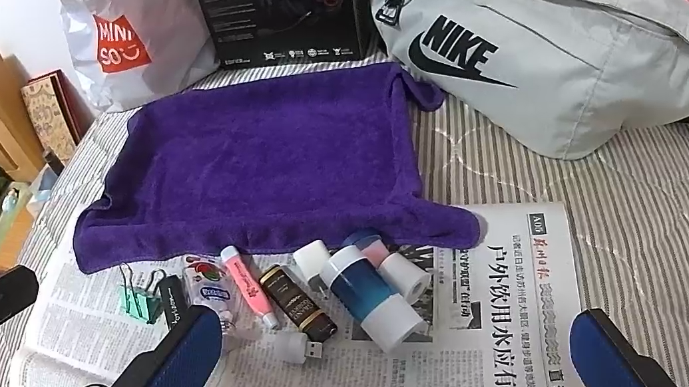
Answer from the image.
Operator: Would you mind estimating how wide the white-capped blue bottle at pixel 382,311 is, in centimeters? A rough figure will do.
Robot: 3cm
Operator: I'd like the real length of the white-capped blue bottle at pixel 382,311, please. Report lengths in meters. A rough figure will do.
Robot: 0.08m
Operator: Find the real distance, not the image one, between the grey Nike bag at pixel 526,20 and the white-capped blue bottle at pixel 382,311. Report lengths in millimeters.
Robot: 271mm
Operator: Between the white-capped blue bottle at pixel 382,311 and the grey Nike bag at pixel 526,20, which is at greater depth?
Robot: the grey Nike bag
